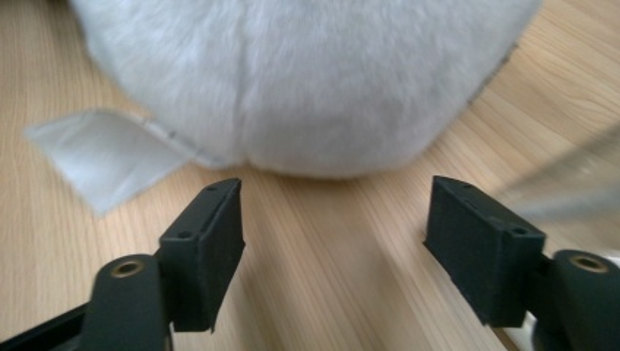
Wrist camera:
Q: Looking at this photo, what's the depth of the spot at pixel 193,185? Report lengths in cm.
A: About 13.0 cm from the camera.
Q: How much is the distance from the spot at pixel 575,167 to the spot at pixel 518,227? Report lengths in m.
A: It comes to 0.112 m.
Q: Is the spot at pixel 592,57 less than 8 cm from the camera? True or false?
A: false
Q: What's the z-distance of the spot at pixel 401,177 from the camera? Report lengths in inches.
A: About 5.3 in.
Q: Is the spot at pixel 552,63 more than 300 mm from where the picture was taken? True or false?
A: false
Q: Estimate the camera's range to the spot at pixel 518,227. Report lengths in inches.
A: 2.6 in or so.
